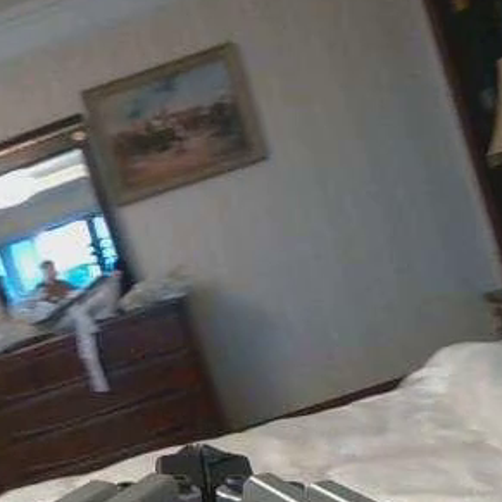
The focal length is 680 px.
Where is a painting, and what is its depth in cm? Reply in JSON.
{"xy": [169, 125], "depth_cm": 346.0}
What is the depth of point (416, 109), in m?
3.401
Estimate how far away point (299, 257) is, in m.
3.491
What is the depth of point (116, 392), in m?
3.108
